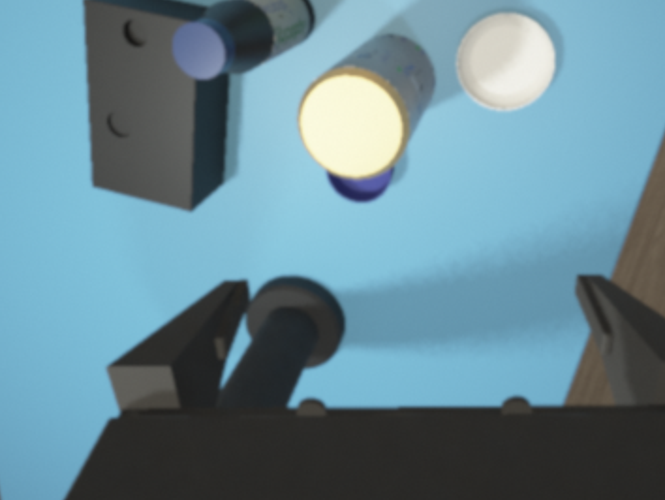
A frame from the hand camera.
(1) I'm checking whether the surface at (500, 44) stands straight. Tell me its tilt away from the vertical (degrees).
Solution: 90 deg
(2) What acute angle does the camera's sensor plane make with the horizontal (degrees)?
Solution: 33 deg
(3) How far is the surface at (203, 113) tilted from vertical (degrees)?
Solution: 1 deg
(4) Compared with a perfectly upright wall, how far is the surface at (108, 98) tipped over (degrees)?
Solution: 90 deg
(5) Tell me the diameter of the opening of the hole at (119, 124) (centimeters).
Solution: 2.0 centimeters
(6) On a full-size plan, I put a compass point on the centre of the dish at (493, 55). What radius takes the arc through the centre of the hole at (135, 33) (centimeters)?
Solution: 24.9 centimeters
